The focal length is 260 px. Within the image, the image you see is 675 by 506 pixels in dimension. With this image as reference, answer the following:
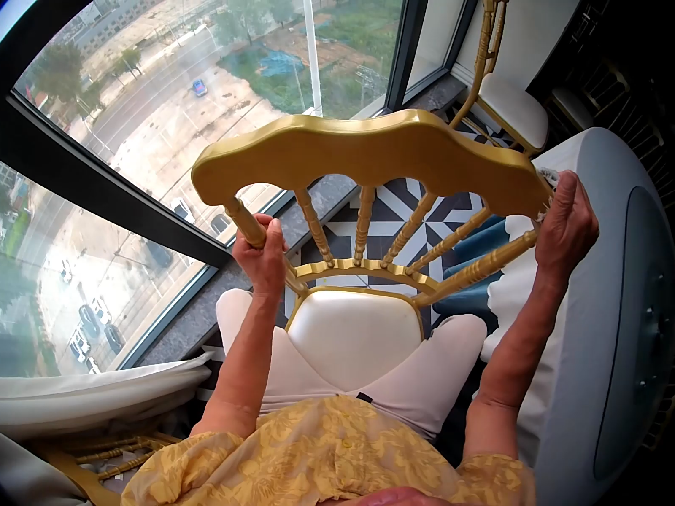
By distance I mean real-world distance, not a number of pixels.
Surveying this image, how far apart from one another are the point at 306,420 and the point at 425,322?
0.849 meters

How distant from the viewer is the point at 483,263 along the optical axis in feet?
1.221

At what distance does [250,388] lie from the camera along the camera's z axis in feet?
1.126

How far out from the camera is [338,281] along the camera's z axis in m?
1.116

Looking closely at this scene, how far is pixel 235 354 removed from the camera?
35.2cm

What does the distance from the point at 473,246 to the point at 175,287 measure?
3.860 feet

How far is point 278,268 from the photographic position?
1.167 feet

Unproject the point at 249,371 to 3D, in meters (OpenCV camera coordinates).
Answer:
(-0.131, 0.181, 0.347)

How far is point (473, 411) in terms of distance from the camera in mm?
304

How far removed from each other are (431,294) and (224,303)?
0.515 meters

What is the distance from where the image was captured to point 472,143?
20.3 centimetres

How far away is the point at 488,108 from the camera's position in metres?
0.814

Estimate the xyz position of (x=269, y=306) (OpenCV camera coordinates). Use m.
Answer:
(-0.101, 0.080, 0.372)

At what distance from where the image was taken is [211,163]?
0.200 m

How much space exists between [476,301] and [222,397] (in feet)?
2.244

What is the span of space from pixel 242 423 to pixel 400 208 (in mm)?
1053

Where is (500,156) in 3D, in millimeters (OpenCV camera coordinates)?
(163, -93, 205)
